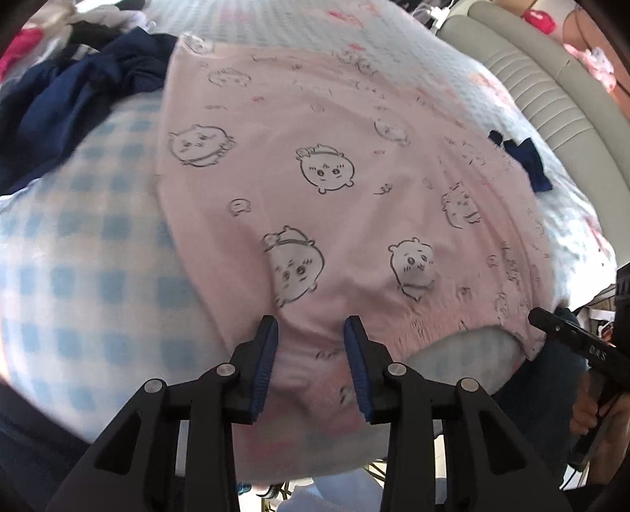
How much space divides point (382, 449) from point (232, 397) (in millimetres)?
113

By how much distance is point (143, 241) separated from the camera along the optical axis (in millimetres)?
105

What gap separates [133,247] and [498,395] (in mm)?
295

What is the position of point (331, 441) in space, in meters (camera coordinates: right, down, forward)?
(0.010, 0.101, 0.107)

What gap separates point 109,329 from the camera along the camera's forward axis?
0.083 meters

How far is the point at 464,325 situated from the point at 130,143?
0.267 metres

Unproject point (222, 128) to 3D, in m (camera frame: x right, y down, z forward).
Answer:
(-0.064, -0.089, 0.148)

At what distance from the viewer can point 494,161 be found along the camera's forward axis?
290 mm

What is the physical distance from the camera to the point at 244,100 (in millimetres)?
167

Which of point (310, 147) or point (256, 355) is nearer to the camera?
point (256, 355)

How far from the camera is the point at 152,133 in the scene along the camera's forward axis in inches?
5.03

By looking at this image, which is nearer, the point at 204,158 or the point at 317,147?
the point at 204,158

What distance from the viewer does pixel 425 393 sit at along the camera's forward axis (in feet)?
0.209

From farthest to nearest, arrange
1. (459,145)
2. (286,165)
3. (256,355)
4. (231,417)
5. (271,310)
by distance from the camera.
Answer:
(459,145) > (286,165) > (271,310) > (256,355) > (231,417)

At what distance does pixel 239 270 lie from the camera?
0.396 feet

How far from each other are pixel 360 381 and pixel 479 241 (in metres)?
0.182

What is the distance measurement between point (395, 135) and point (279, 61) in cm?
16.1

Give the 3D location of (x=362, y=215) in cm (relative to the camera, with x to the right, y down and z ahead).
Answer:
(3.0, -2.5, 15.3)

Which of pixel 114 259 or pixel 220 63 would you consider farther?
pixel 220 63

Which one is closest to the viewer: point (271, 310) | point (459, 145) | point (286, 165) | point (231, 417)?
point (231, 417)

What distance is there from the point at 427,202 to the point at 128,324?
0.214 m

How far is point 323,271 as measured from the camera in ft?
0.431

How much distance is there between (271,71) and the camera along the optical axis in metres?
0.202
